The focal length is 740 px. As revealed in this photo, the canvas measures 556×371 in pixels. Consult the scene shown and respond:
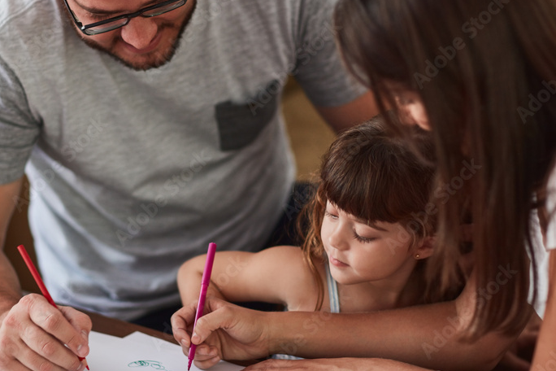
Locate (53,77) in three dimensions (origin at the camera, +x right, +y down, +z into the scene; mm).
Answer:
(-384, -184, 1256)

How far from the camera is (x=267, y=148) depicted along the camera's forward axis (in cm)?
155

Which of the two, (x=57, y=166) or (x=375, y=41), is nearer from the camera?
(x=375, y=41)

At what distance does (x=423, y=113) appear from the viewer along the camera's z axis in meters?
0.83

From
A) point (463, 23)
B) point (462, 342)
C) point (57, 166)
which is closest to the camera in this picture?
point (463, 23)

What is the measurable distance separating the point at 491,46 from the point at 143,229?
0.87 meters

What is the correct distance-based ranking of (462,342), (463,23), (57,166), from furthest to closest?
(57,166) > (462,342) > (463,23)

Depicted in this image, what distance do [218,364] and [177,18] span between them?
0.57 meters

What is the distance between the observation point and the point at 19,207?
90.8 inches

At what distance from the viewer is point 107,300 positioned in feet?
4.92

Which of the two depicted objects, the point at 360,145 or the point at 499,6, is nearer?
the point at 499,6

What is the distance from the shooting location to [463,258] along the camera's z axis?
40.5 inches

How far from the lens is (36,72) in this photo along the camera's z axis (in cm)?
124

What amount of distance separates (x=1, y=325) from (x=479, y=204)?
2.12ft

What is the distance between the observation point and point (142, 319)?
4.88 feet

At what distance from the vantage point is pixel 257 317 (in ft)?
3.40

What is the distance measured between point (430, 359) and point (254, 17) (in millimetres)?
722

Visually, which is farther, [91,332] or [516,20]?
[91,332]

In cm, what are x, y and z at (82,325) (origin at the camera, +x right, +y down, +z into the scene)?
(-26, 19, 98)

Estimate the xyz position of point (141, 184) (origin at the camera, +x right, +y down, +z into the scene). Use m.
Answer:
(-0.26, 0.00, 1.41)

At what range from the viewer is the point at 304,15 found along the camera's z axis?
1.46 m

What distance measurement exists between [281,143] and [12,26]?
2.08ft

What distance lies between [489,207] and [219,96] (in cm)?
72
